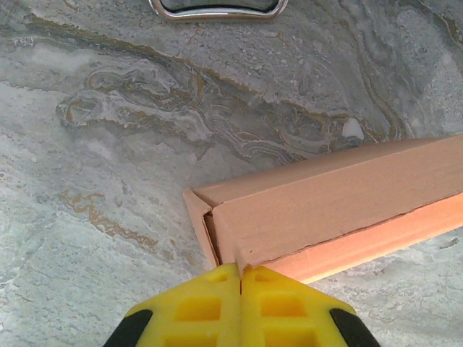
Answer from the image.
- Along the direction of approach, how far does the paper box at x=333, y=203 lie ahead of the tips?
Options: 3.1 cm | 1.7 cm | 1.0 cm
- 3.1 cm
- What is the up/down distance the TCP must travel in the tool frame to align with the paper box at x=333, y=203?
- up 1.1 cm
- Does the paper box at x=333, y=203 lie left or right of the jaws?
Options: right | left
- right
